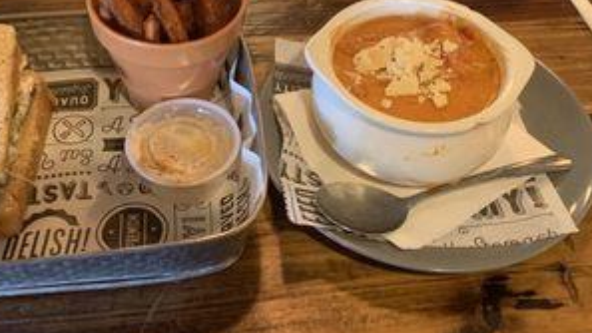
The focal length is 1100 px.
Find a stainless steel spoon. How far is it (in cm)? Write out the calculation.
Location: (395, 208)
Edge pixels: (325, 216), (573, 162)
Size in pixels = sqrt((573 - 325)^2 + (216 - 162)^2) = 254 px
Physical size ≈ 15.6 cm
Depth = focal length * physical size / size in pixels = 1100 * 15.6 / 254 = 67.6 cm
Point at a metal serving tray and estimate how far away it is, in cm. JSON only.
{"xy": [50, 272], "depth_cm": 63.9}
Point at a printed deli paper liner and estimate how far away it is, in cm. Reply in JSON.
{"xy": [62, 186], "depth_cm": 72.7}
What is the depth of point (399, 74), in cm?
69.6
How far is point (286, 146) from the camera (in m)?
0.720
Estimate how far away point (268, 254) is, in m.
0.684
